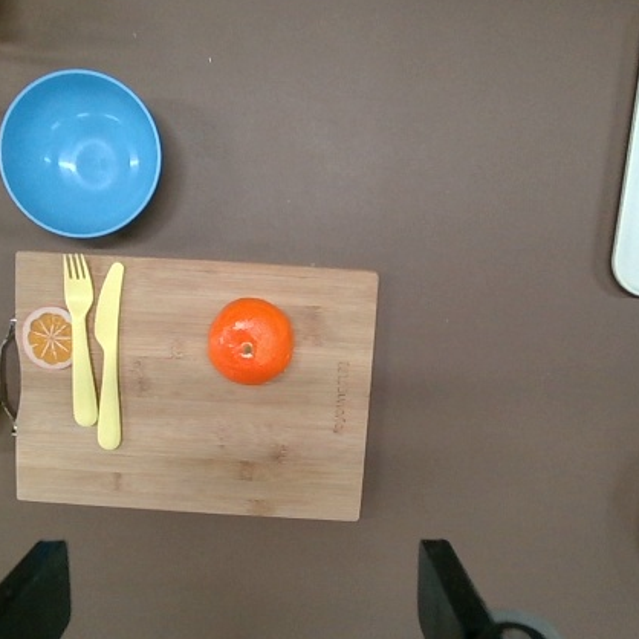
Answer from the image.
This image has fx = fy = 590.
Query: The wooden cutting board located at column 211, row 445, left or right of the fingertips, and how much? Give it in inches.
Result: The left/right displacement of the wooden cutting board located at column 211, row 445 relative to the tool tip is 2.3in left.
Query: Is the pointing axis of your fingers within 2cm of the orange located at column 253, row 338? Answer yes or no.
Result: no
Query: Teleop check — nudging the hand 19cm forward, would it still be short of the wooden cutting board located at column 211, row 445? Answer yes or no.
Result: yes
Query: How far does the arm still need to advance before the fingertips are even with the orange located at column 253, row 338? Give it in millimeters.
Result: Moving straight along its axis, the tool tip reaches the level of the orange located at column 253, row 338 after 321mm.
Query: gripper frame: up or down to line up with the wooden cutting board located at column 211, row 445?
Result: In the gripper frame, the vertical direction toward the wooden cutting board located at column 211, row 445 is down.
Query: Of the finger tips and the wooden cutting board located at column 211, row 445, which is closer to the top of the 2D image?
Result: The wooden cutting board located at column 211, row 445 is closer to the top edge than the finger tips.
